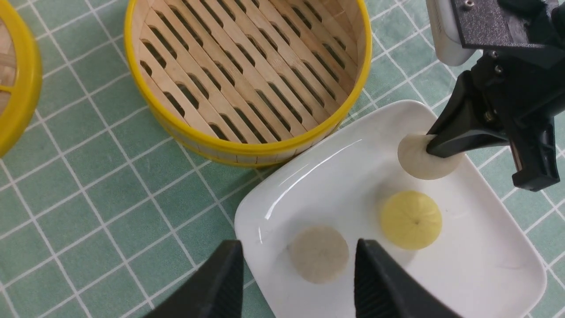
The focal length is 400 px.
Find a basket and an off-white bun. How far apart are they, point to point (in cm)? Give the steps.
Basket: pixel (250, 66), depth ~ 39.2 cm
Off-white bun: pixel (428, 167), depth ~ 36.7 cm
Difference across the image ~ 19.3 cm
Depth difference = 39.2 - 36.7 = 2.5 cm
Total distance = sqrt(difference across the image**2 + depth difference**2) = sqrt(19.3**2 + 2.5**2) = 19.5 cm
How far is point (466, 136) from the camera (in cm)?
30.4
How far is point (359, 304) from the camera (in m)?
0.109
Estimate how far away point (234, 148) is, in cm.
33.6
